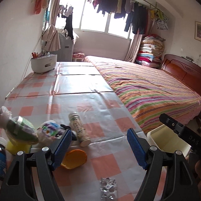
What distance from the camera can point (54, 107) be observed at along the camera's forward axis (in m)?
0.312

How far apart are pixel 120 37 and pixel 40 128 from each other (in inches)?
121.98

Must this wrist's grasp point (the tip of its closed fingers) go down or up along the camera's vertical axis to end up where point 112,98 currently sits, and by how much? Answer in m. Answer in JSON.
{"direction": "up", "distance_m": 0.048}

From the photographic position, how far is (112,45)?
2.520 meters

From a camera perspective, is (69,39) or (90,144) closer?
(90,144)

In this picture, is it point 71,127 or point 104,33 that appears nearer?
point 71,127

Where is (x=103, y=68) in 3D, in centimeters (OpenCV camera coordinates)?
(3.4, -31.6, 88.6)

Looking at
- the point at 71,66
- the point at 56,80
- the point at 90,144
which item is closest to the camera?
the point at 90,144

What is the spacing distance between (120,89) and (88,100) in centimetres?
23.7

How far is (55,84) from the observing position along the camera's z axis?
1.489 ft

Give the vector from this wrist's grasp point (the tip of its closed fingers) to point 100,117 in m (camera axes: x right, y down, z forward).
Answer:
(0.003, 0.016, 0.181)

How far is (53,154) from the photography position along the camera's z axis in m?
0.068

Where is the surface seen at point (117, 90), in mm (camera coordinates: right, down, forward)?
(101, -56, 543)

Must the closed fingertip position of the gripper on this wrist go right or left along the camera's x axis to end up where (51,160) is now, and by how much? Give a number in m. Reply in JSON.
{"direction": "left", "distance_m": 0.041}

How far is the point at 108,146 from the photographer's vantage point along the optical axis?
0.732ft

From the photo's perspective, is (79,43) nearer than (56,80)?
No

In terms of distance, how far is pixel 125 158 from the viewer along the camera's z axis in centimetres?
19.5

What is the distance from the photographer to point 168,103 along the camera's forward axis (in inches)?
19.15

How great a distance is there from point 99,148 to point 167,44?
311.1cm

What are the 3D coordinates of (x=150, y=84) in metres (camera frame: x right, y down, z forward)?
(0.418, -0.135, 0.702)

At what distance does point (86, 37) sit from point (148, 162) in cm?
282.1

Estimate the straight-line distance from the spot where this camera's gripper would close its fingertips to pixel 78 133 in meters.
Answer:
0.104

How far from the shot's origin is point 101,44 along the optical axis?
2.410 m

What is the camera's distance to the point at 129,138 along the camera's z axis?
106 millimetres

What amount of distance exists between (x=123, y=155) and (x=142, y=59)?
2.847m

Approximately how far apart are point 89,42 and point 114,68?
196.4cm

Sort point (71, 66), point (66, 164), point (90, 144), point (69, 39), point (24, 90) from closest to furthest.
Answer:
point (66, 164), point (90, 144), point (24, 90), point (71, 66), point (69, 39)
